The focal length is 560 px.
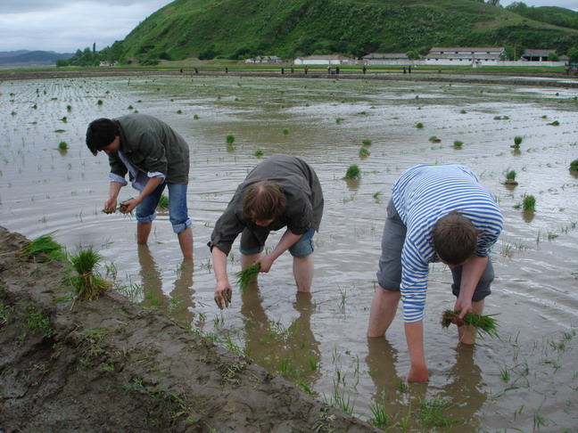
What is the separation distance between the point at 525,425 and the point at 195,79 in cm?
4462

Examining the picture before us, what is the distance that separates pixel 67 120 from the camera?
55.7 feet

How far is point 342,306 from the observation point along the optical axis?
454 centimetres

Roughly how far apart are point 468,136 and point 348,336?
34.6ft

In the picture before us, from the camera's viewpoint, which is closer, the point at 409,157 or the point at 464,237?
the point at 464,237

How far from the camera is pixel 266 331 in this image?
4.21 m

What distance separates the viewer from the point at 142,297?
4789 millimetres

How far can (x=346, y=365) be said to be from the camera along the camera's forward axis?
368cm

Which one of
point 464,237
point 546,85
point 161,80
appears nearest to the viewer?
point 464,237

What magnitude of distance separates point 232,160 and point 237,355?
7251 mm

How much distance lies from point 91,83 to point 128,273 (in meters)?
38.9

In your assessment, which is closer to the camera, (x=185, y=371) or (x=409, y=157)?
(x=185, y=371)

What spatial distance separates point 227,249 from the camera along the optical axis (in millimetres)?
3748

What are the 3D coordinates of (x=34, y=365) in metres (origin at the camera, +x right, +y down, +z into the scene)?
(-1.69, 0.99, 3.71)

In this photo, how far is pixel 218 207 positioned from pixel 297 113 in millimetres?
12318

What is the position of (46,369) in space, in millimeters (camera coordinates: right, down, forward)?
(-1585, 1001, 3648)

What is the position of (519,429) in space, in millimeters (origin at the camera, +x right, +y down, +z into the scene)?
(1181, 1094, 2855)

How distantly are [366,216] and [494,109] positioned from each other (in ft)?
51.6

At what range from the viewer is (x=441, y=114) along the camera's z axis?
1859 centimetres

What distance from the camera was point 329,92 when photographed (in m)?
30.2

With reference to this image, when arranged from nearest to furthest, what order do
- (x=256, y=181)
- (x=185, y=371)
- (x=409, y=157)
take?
1. (x=185, y=371)
2. (x=256, y=181)
3. (x=409, y=157)

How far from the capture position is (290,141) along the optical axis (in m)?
12.8

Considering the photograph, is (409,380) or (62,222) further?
(62,222)
